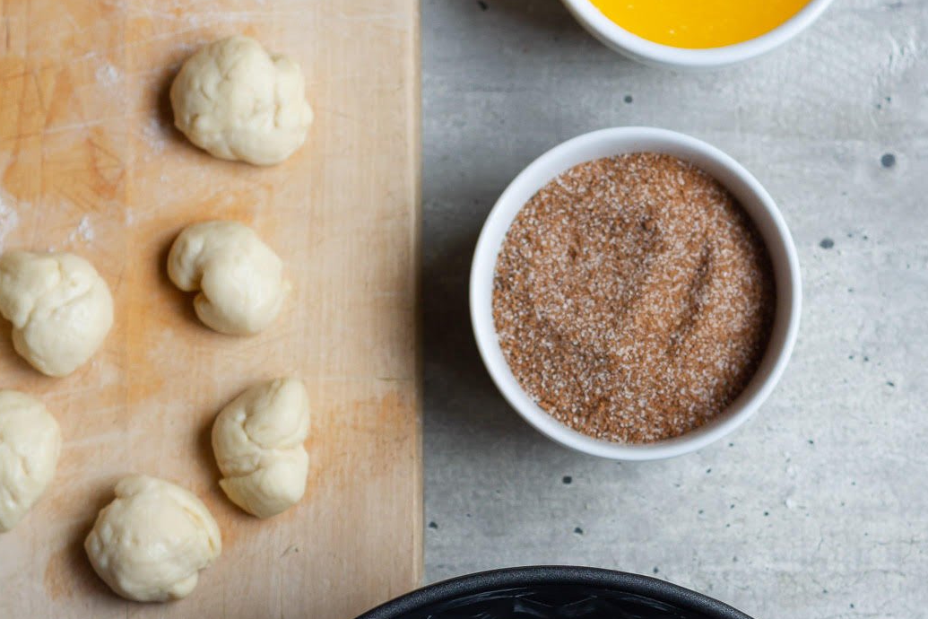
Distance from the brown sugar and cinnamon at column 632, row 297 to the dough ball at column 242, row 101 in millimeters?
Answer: Roughly 129 millimetres
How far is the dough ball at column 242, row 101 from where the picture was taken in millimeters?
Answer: Roughly 494 millimetres
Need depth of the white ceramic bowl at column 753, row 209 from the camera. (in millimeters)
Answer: Roughly 502 millimetres
